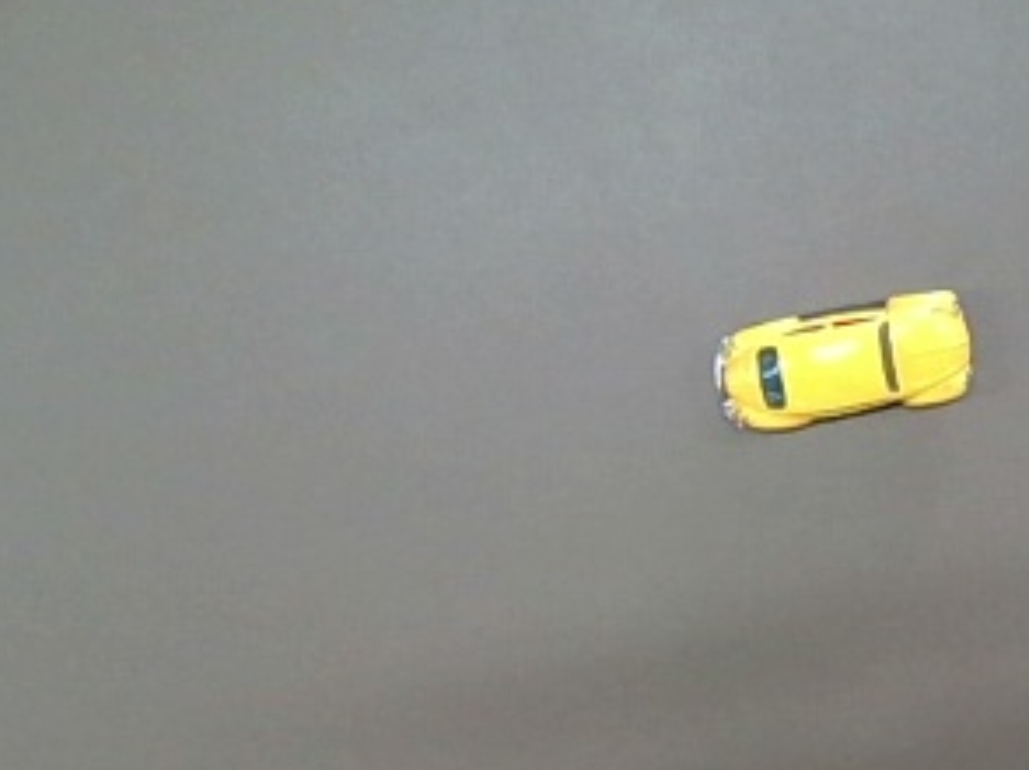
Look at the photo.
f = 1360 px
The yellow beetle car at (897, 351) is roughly 4.8 centimeters across.
